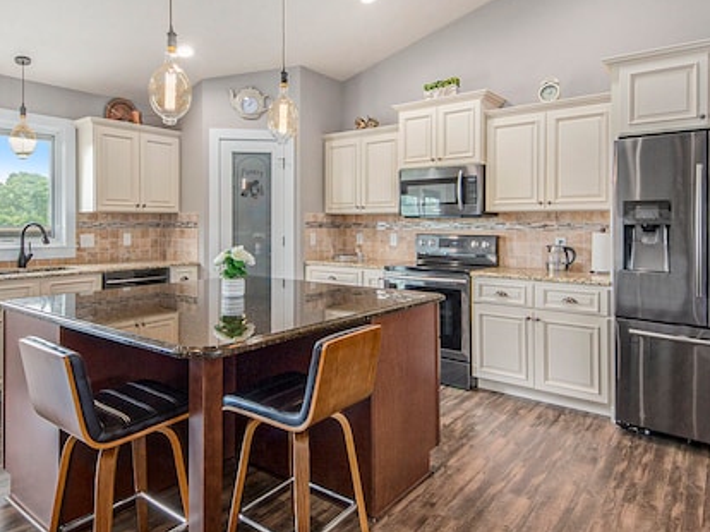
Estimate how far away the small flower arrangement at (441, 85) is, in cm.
443.4
